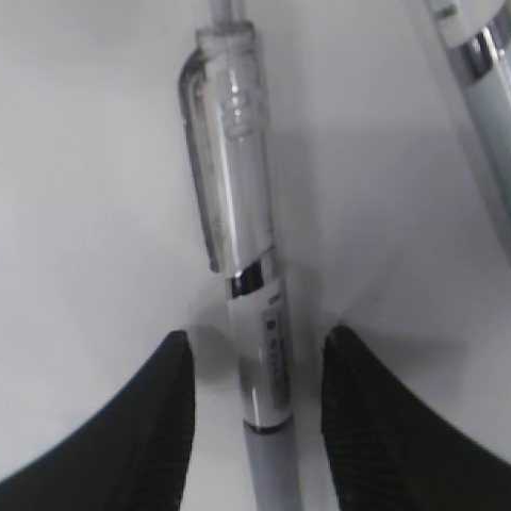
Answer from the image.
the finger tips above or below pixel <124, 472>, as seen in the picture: Above.
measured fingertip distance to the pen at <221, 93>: 6 centimetres.
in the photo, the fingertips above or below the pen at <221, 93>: Below.
